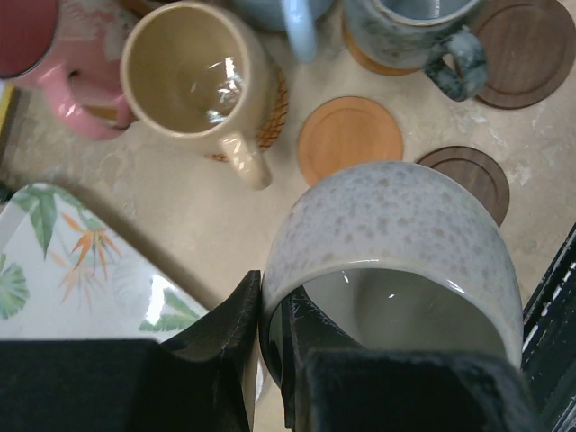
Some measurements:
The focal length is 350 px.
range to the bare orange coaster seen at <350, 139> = 303 millimetres
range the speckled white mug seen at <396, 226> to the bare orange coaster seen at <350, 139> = 215 millimetres
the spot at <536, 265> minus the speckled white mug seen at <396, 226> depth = 201 millimetres
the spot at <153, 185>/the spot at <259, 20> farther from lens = The spot at <153, 185>
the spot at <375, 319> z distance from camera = 168 millimetres
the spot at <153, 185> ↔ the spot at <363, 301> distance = 245 millimetres
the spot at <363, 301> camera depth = 171 millimetres
